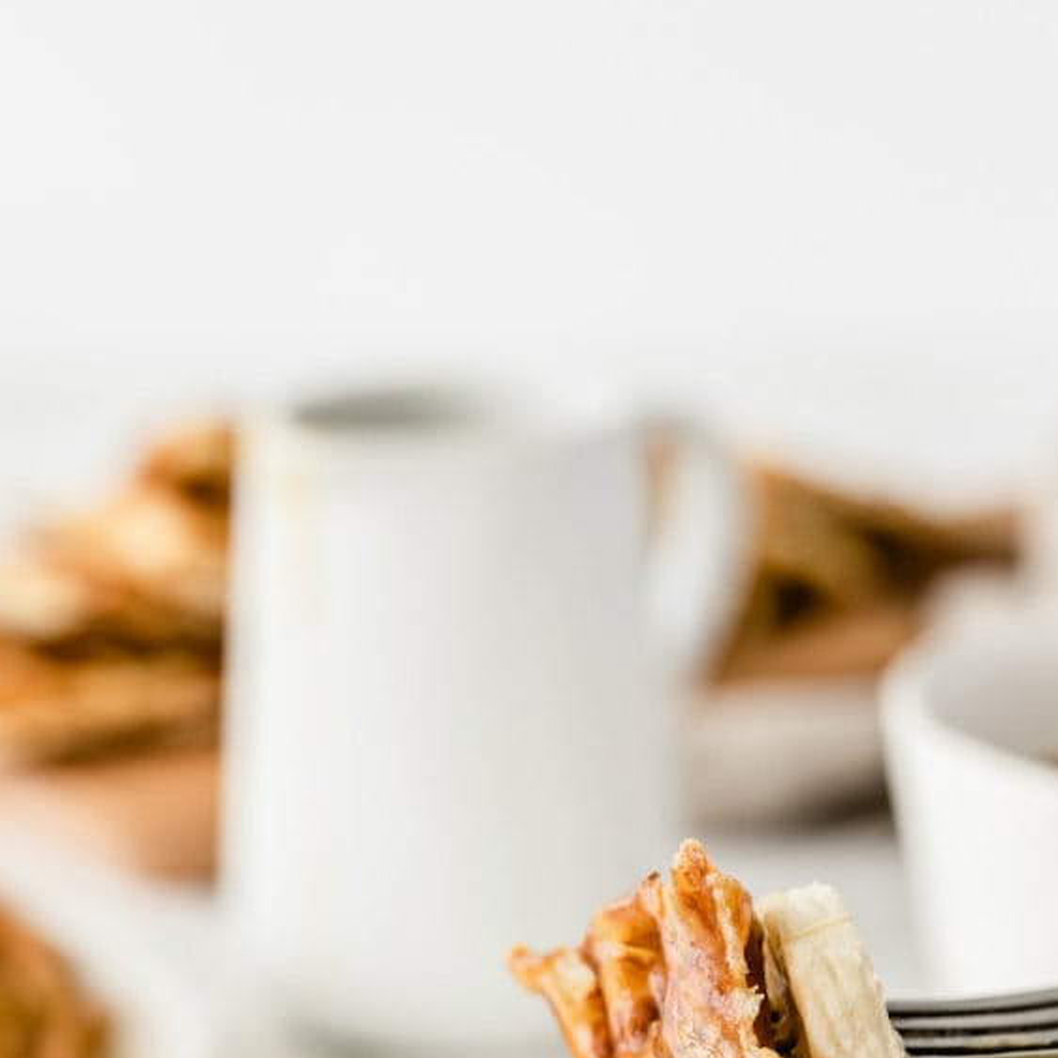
The banana slice on fork at (842, 1028) from the white ceramic pitcher at (452, 695), distance (meters)? 0.219 m
depth of the point at (505, 539)
(Unit: meters) 0.638 m
From this vantage point, how far off is the white ceramic pitcher at (452, 695) (meters)? 0.640 m
What depth does the camera see the banana slice on fork at (842, 1028) at (meters)? 0.433 m
I want to know how far the point at (552, 499) is from the camera. (Unit: meters) 0.641 m
What's the depth of the point at (1053, 560) in this frame (meters)? 0.798 m
